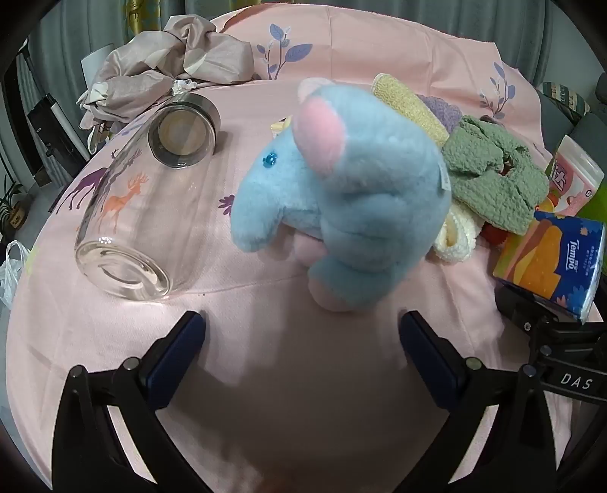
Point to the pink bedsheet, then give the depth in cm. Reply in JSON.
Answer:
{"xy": [266, 398], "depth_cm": 8.0}

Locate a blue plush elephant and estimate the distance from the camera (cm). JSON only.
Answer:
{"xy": [338, 193], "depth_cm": 6.9}

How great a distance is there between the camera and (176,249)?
0.125m

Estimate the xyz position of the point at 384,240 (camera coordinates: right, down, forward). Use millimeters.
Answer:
(27, -3, 74)

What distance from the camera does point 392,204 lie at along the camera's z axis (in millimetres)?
66

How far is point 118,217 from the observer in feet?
0.458

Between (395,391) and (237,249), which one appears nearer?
(395,391)

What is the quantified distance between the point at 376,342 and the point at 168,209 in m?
0.157

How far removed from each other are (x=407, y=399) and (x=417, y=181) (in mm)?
88

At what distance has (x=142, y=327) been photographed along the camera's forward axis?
9.4 centimetres

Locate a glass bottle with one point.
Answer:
[140, 201]

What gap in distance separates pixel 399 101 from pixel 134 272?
0.196 m

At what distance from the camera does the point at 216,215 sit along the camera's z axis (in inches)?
5.58

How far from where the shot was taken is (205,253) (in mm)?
124

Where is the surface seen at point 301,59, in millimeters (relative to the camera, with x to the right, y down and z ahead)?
(-5, -401, 374)

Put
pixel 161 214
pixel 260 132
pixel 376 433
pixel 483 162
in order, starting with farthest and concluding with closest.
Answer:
pixel 260 132, pixel 161 214, pixel 483 162, pixel 376 433

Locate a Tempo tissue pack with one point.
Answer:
(550, 262)

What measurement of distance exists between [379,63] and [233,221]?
51.5 cm

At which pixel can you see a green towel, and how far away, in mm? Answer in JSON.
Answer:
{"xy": [493, 178], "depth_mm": 96}

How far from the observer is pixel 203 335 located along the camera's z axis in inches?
3.72

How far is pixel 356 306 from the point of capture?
9.4 centimetres

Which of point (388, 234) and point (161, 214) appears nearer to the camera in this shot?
point (388, 234)
